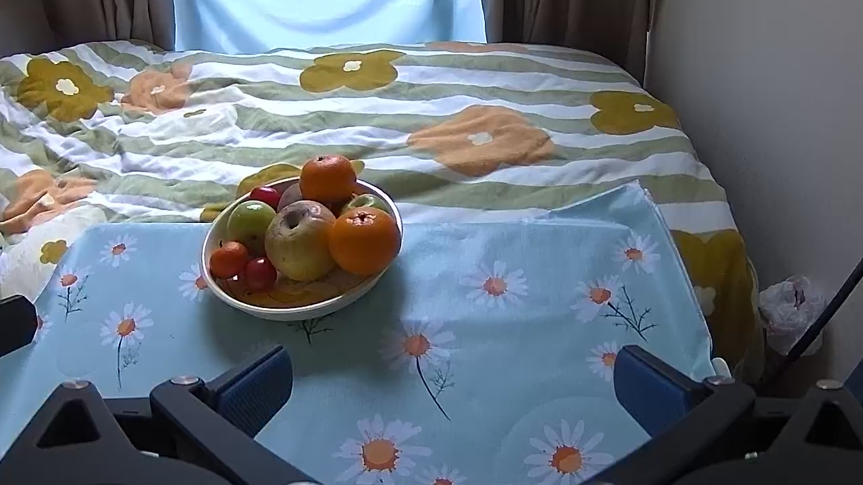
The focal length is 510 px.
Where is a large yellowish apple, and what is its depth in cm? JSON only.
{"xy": [294, 240], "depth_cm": 41.7}
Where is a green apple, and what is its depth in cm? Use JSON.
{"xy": [249, 221], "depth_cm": 45.6}
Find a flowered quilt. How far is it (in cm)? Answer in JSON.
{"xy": [133, 130], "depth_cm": 107.6}
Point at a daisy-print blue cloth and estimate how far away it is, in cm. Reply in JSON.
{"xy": [471, 371], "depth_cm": 39.1}
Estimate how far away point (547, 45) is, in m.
1.559
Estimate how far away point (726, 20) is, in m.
0.996
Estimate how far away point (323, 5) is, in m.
1.582
